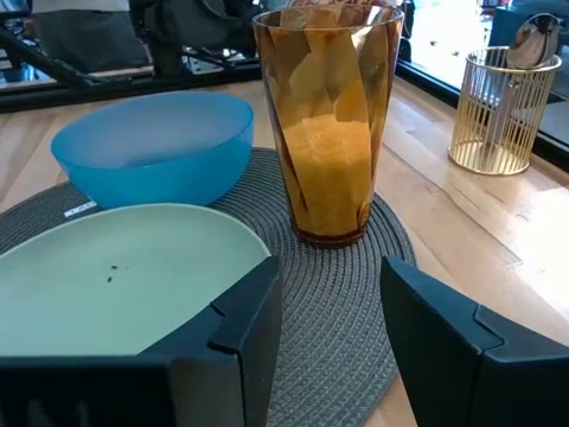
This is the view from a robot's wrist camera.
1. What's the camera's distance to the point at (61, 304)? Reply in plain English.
The depth is 26.5 centimetres.
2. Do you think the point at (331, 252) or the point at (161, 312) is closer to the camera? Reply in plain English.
Closer: the point at (161, 312)
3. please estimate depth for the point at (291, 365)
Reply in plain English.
Roughly 21.6 centimetres.
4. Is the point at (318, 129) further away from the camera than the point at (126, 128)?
No.
